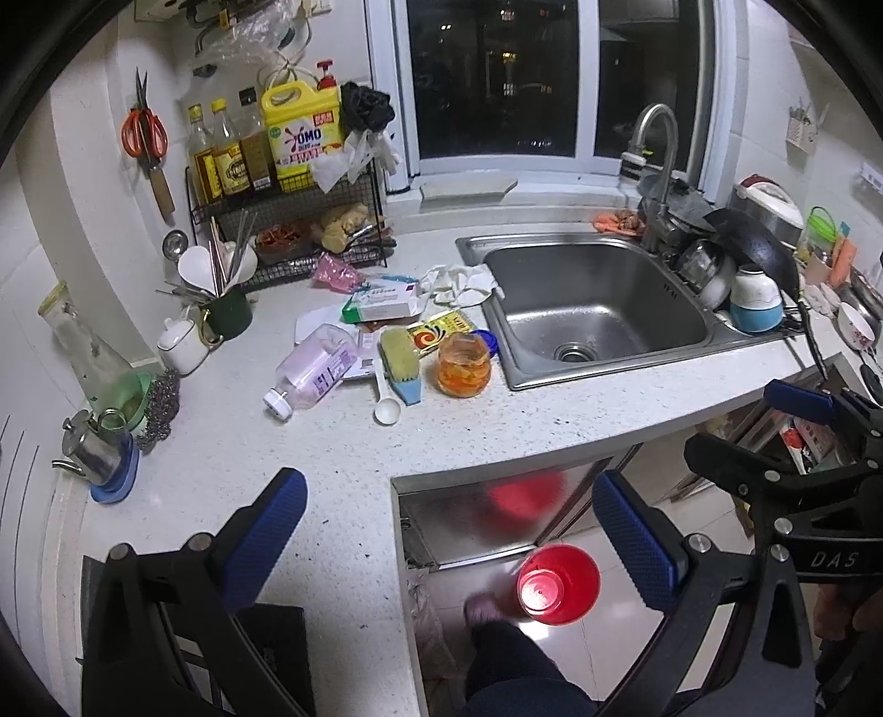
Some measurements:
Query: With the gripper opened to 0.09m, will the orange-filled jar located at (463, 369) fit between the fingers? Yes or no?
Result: yes
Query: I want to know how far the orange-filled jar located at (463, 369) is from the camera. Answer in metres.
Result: Somewhere near 0.349m.
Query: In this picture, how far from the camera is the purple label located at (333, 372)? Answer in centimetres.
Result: Its depth is about 38.3cm.
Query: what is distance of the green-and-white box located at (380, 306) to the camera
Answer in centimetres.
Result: Somewhere near 44.9cm.
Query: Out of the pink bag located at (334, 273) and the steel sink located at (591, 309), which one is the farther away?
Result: It's the steel sink.
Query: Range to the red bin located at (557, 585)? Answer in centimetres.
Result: 77.3cm or so.
